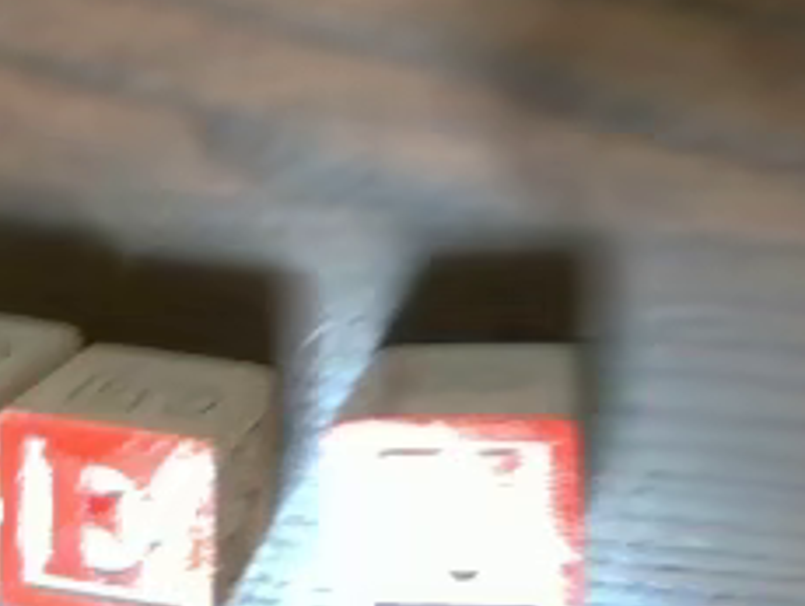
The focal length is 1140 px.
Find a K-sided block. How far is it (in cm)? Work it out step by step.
Position in the image: (449, 450)
Endpoints: (327, 485), (579, 485)
Size in pixels = 579 - 327 = 252 px
Physical size ≈ 3.1 cm
Depth = focal length * physical size / size in pixels = 1140 * 3.1 / 252 = 14.0 cm
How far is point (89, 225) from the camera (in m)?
0.17
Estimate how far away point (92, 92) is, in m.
0.17
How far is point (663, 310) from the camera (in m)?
0.16
